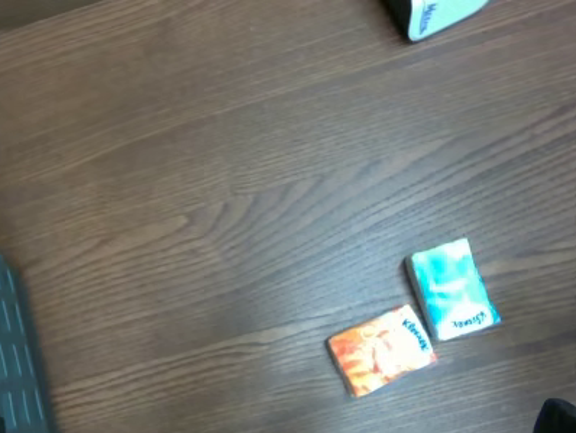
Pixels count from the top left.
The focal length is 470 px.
- Which side edge of the image is the teal packet at 458,309 close to, left or right?
- right
- If every pixel's x were replaced by width minus x, which side would the teal packet at 458,309 land on, left or right?
- left
